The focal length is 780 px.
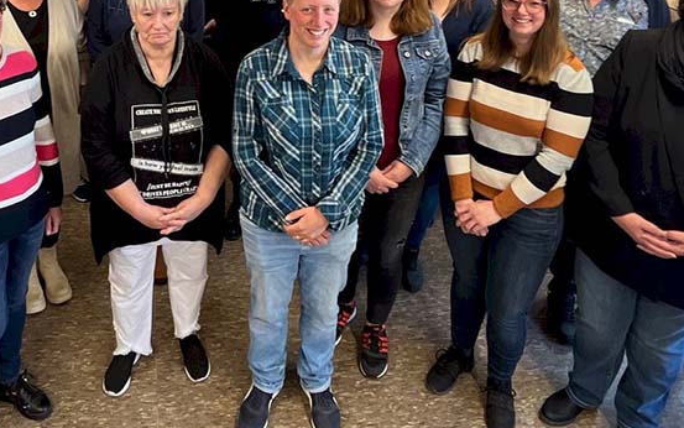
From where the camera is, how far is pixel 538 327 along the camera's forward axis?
3.04m

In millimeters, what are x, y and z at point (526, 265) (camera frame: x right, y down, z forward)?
(522, 142, 2329)

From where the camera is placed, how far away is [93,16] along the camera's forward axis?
2640mm

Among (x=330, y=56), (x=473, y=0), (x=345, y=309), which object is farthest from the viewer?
(x=345, y=309)

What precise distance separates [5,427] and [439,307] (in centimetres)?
161

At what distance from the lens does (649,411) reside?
2.35m

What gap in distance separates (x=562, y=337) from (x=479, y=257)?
0.70m

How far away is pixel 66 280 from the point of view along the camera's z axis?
2.93 metres

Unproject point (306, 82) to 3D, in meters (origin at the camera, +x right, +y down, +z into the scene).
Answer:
(-0.10, -0.34, 1.99)

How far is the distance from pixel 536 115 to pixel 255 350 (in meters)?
1.04

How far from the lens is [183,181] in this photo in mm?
2185

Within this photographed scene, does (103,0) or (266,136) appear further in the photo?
(103,0)

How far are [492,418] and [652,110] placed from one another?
1.05 meters

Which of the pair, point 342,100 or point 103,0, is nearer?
point 342,100

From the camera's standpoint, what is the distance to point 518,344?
246 cm

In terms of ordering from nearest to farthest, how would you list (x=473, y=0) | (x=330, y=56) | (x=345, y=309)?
1. (x=330, y=56)
2. (x=473, y=0)
3. (x=345, y=309)

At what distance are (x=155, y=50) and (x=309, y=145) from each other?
0.48m

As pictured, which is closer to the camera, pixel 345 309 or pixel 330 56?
pixel 330 56

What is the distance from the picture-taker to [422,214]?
288 centimetres

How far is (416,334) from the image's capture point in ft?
9.55

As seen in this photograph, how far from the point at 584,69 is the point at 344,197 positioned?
713mm

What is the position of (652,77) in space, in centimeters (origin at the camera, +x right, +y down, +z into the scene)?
(75, -34, 197)

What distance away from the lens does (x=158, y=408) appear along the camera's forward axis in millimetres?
2418
